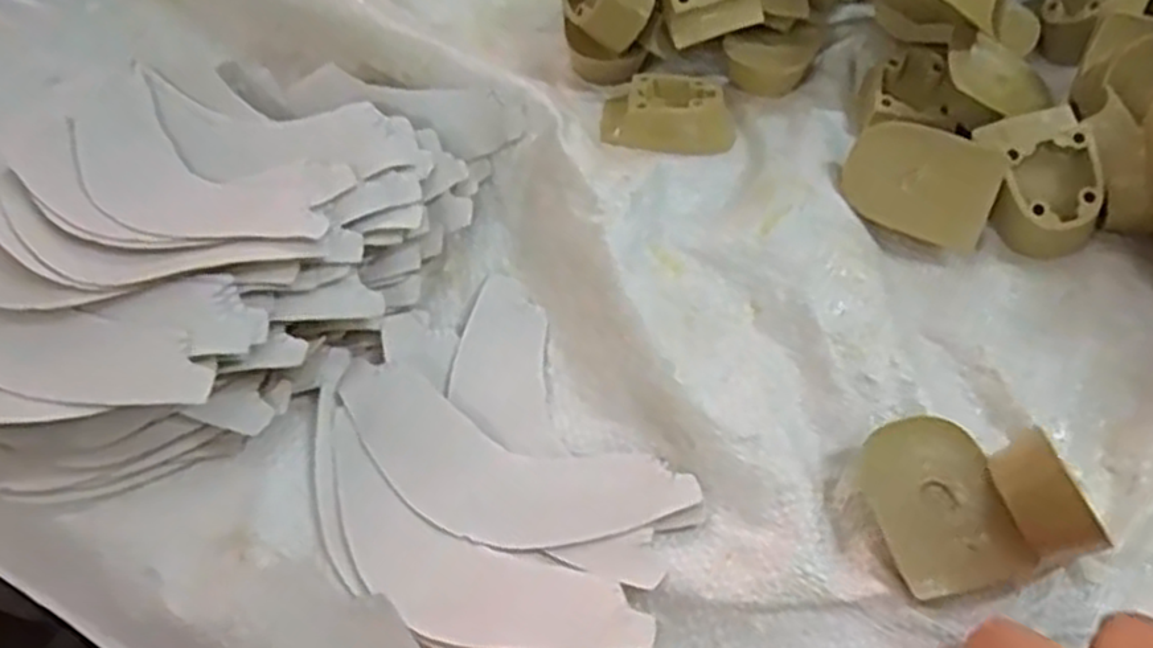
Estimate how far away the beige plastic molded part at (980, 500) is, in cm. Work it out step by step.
Edge pixels: (879, 530), (1061, 461)
Physical size ≈ 6.2 cm
Size in pixels = √((1061 − 879)² + (530 − 461)²) = 195 px
Focal length ≈ 910 px
Depth = focal length × physical size / size in pixels = 910 × 6.2 / 195 = 28.9 cm
